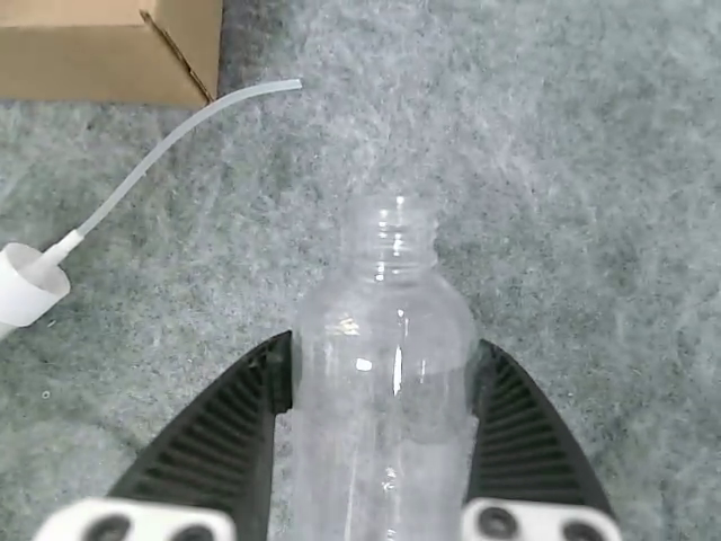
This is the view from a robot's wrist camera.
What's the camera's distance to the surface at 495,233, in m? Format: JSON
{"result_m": 0.175}
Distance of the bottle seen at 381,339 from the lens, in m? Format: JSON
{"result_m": 0.126}
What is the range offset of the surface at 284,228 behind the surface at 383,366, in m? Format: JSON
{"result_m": 0.049}
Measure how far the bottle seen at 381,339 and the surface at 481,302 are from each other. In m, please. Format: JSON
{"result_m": 0.060}
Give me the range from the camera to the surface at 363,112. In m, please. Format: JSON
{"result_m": 0.177}
